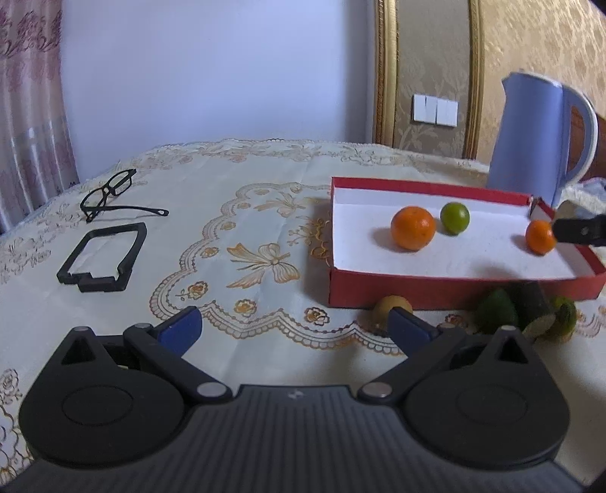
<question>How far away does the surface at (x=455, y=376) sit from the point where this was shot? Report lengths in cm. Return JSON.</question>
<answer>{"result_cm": 5.9}</answer>
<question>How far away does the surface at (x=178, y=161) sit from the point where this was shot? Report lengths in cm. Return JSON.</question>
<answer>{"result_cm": 55.0}</answer>
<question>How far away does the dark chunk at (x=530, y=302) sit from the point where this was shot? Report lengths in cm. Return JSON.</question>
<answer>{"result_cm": 14.7}</answer>
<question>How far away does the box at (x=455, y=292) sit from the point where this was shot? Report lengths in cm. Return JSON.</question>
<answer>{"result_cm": 17.6}</answer>
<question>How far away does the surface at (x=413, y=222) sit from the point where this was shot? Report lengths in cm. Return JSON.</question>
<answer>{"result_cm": 24.0}</answer>
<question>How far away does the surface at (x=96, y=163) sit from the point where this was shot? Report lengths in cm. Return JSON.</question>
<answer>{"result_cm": 94.2}</answer>
